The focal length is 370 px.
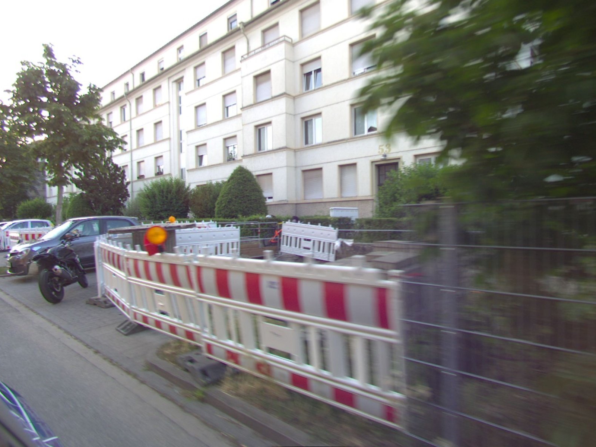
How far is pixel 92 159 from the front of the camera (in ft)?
42.3

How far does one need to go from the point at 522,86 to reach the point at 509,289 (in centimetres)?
654

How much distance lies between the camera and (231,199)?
17373 millimetres

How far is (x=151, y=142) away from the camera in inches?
1369

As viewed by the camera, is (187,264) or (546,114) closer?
(546,114)

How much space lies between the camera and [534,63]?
5.08ft

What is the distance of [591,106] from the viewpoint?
1.50 m

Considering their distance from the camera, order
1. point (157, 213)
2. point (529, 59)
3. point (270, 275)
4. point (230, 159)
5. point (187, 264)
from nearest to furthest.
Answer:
point (529, 59) → point (270, 275) → point (187, 264) → point (157, 213) → point (230, 159)

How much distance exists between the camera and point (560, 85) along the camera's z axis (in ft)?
4.65

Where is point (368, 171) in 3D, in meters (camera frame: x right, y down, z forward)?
(3.53, -2.52, 18.25)

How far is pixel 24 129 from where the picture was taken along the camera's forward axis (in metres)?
11.5

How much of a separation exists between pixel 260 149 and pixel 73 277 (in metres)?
17.4

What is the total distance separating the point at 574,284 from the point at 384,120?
671cm

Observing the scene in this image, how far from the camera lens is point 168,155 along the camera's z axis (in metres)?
32.5

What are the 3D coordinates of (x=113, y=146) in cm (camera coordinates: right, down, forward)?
(-599, -243, 1238)

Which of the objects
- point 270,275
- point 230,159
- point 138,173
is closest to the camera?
point 270,275

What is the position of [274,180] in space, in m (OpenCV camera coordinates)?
(-1.35, -2.49, 22.05)

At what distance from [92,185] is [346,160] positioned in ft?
83.2

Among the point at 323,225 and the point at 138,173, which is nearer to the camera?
the point at 323,225

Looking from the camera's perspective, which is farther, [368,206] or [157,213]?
[157,213]

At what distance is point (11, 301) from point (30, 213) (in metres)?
51.3

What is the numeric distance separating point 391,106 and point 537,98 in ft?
1.96

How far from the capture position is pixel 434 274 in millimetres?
4042
